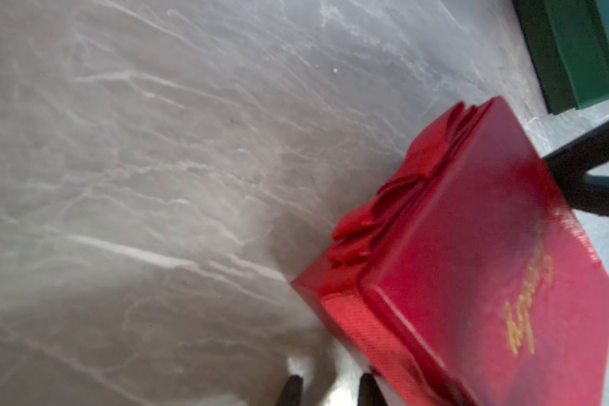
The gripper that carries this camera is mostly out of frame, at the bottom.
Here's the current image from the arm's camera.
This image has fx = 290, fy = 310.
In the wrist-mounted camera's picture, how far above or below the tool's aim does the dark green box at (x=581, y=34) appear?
10.2 cm up
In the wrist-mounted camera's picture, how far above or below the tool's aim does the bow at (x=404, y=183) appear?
6.3 cm up
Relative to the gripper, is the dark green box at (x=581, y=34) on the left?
No
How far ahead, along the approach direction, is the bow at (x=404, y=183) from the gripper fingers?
Roughly 0.8 cm
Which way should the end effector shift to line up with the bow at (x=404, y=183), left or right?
Right
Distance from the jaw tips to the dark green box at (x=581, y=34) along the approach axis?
Roughly 12.9 cm
